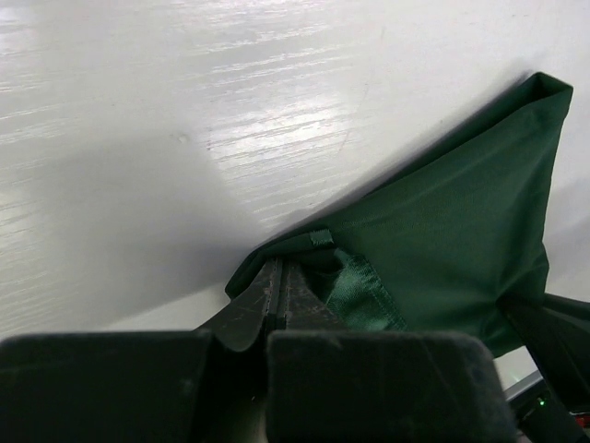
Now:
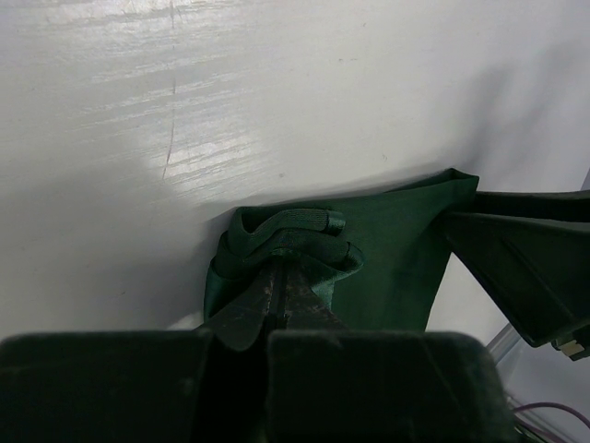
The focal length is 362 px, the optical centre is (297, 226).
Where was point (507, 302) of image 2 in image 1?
moved
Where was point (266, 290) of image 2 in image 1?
on the gripper
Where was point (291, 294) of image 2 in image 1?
on the gripper
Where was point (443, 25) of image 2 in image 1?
out of view
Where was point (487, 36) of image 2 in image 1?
out of view
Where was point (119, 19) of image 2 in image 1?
out of view
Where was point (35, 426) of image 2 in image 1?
on the gripper
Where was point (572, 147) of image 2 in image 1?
out of view
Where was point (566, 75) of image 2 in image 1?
out of view
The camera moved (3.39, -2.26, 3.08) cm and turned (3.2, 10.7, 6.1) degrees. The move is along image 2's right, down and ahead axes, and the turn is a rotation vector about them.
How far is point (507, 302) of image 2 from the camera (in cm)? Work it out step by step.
In image 1: it moved, so can't triangulate
Depth ≈ 18.9 cm
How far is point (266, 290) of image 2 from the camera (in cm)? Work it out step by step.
In image 1: it moves with the camera, so can't triangulate
Depth ≈ 10.6 cm
